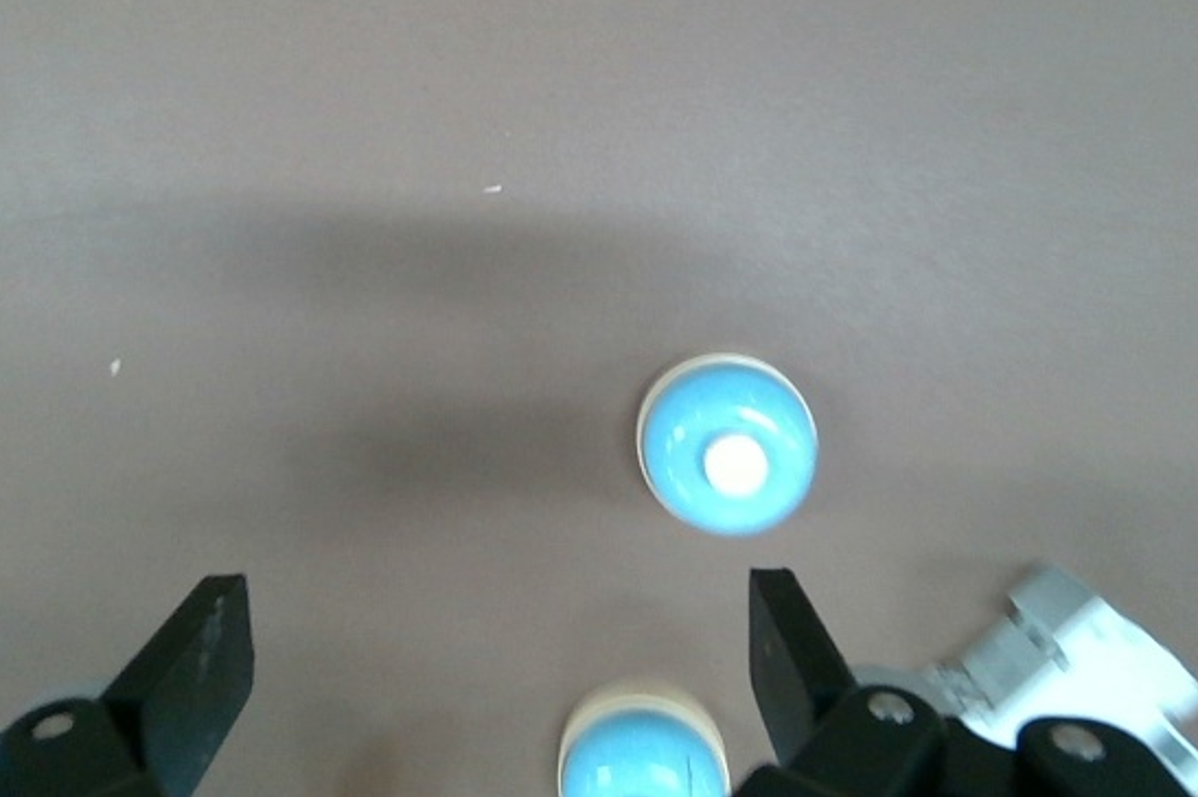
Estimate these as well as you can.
Question: To pick up the pale blue dome bell at <728, 432>, how wide is it across in millimetres? A rough figure will do.
Answer: 60 millimetres

Question: What's the z-distance of the pale blue dome bell at <728, 432> from the camera in millimetres? A rough figure will do.
Answer: 282 millimetres

